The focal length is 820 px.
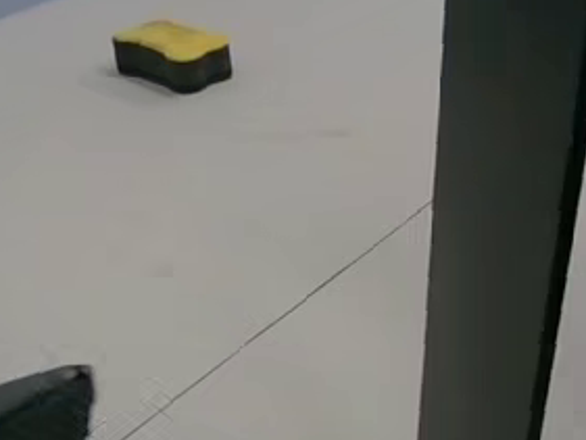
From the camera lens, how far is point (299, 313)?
0.909 feet

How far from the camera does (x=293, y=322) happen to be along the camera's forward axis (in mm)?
273

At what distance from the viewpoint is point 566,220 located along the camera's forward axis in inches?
3.43

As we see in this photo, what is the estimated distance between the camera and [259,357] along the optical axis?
25.9 centimetres

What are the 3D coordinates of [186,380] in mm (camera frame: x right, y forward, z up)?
(-34, 252, -50)

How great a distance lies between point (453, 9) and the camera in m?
0.119

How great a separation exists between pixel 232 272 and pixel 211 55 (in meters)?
0.198

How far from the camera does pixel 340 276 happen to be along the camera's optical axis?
29.4cm

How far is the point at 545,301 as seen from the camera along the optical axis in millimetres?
93

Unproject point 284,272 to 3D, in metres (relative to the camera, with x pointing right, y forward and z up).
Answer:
(-0.004, 0.301, -0.020)

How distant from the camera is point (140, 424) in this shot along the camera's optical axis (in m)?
0.236

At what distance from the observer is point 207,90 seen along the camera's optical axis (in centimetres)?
47.0

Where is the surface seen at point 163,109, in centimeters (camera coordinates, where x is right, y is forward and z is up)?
(-7.0, 45.1, 5.8)
